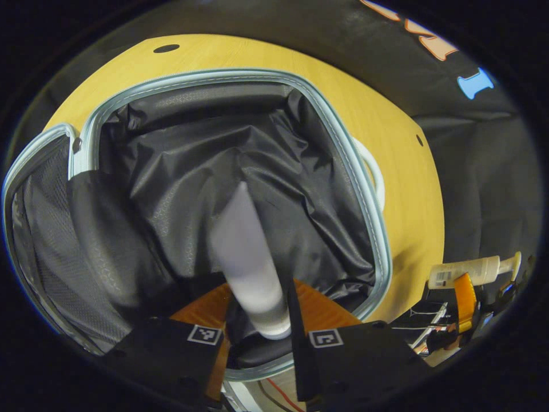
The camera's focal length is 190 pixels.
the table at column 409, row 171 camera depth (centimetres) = 37
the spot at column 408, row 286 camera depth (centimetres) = 32
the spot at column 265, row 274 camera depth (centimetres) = 10
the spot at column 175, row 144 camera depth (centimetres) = 15
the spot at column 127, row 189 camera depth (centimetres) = 13
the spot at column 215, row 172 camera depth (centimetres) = 17
